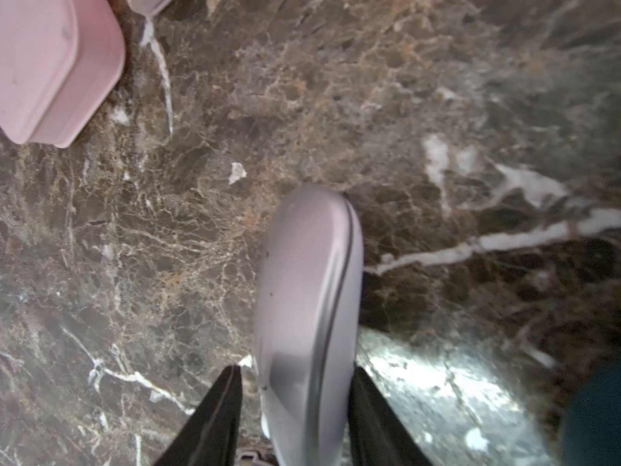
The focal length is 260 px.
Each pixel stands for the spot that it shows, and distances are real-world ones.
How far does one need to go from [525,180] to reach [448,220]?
24 millimetres

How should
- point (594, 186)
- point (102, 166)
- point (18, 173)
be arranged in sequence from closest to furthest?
point (594, 186) < point (102, 166) < point (18, 173)

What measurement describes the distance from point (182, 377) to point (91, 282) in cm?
9.2

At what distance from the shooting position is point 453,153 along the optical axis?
0.095m

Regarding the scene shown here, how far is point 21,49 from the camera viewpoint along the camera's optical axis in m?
0.115

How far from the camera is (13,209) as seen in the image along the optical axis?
19.2 centimetres

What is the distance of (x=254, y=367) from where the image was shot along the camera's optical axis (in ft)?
0.456

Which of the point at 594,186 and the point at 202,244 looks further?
the point at 202,244

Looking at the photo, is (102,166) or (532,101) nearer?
(532,101)

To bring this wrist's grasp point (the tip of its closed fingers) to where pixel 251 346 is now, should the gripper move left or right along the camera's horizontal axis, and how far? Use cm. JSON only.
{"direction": "left", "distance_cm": 2.5}

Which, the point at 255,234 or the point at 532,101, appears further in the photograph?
the point at 255,234

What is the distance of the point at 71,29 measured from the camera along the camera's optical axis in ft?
0.347

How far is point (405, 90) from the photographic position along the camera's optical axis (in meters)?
0.096

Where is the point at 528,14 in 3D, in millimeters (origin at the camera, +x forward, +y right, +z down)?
(83, 65, -61)

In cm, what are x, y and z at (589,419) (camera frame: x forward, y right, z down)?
(9.1, 9.0, 5.7)

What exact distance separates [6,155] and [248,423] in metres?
0.256

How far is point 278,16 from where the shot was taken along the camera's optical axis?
0.345ft

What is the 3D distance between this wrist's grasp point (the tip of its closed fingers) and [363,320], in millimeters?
38

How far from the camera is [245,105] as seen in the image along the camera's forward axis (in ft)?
0.380

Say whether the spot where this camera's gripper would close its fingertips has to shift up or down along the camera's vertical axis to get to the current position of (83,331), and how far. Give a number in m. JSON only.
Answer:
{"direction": "down", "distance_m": 0.020}

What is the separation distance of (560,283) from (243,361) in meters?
0.138

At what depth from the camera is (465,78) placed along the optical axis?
3.54 inches

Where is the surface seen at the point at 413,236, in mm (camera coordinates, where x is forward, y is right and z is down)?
(103, 39, 1)

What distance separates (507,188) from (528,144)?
0.014 metres

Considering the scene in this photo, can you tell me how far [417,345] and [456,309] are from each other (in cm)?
2.1

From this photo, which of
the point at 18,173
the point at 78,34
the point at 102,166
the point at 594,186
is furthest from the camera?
the point at 18,173

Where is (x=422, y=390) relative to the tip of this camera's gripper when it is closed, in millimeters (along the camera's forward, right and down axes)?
(17, 53, 11)
